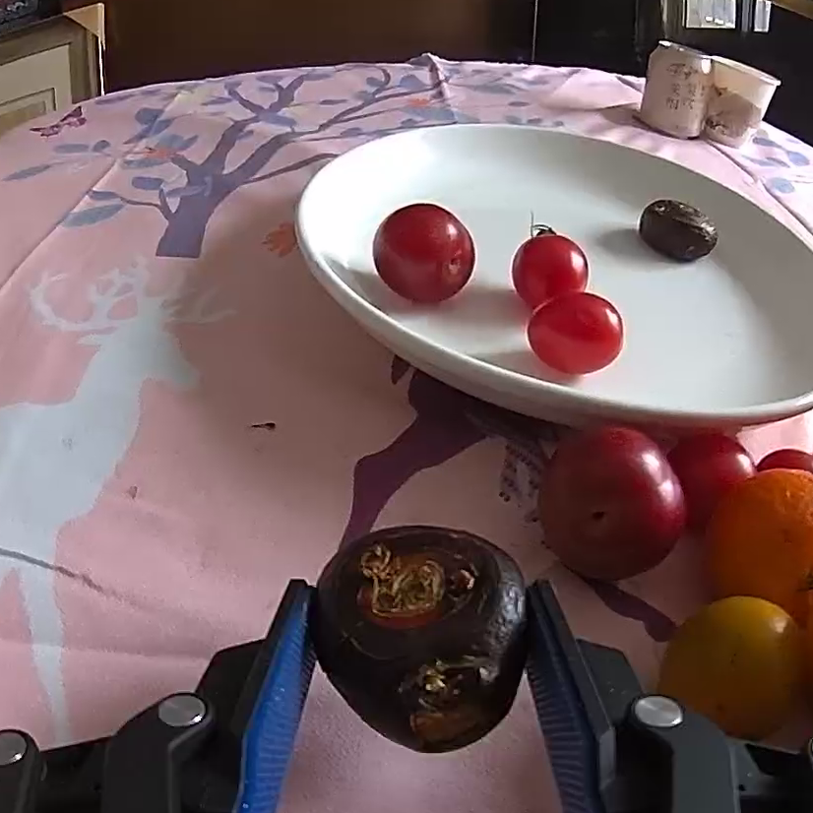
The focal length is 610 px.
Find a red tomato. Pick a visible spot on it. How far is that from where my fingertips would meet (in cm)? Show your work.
Where the fingertips would meet: pixel (416, 606), depth ≈ 13.1 cm
Red tomato: pixel (423, 251), depth ≈ 21.4 cm
Forward = object depth − fingertip depth = 21.4 − 13.1 = 8.3 cm
Right of the fingertips ≈ 0.2 cm
Down from the fingertips ≈ -10.7 cm
Total distance = √(forward² + right² + down²) = √(8.3² + 0.2² + (-10.7)²) = 13.5 cm
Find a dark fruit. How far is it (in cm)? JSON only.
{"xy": [417, 628], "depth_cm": 10.1}
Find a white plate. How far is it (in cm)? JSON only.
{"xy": [740, 335], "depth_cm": 24.3}
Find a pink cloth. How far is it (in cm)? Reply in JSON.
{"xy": [139, 428], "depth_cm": 19.2}
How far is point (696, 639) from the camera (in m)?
0.120
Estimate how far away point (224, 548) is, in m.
0.164
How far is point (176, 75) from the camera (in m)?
0.958
